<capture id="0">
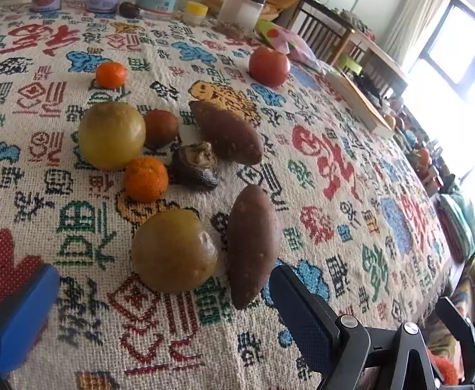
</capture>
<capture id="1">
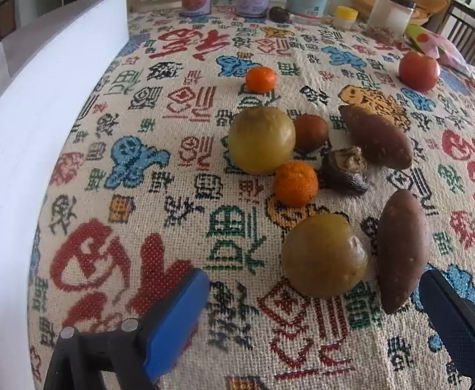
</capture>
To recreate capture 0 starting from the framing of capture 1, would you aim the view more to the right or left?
Right
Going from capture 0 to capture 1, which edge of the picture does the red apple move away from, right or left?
Left
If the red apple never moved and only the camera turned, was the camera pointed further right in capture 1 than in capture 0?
No
